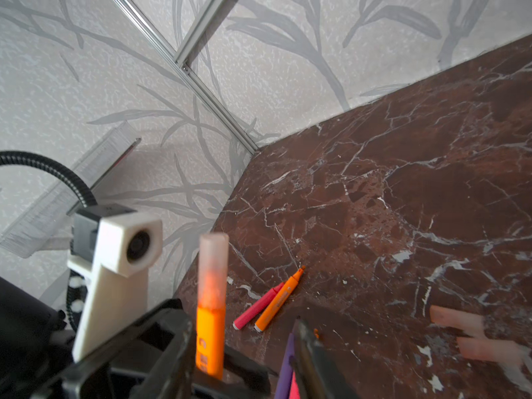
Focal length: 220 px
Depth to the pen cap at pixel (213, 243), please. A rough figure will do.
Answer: about 11 cm
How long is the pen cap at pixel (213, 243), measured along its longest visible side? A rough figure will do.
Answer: about 4 cm
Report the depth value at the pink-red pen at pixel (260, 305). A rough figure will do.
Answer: about 39 cm
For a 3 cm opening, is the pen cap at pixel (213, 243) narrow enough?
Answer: yes
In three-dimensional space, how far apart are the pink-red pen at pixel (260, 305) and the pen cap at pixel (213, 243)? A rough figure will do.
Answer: about 32 cm
